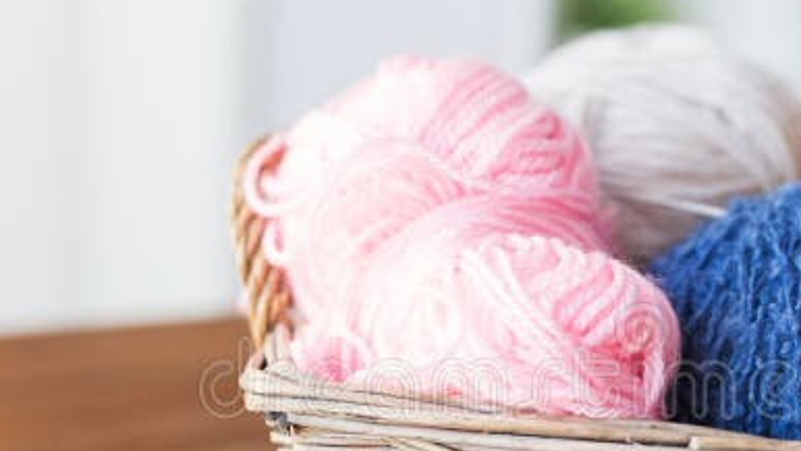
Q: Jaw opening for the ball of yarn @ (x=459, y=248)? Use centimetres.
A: 8.5 centimetres
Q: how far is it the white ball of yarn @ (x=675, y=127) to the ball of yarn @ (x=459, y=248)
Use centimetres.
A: 12.5 centimetres
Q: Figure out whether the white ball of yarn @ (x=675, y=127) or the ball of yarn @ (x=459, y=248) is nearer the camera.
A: The ball of yarn
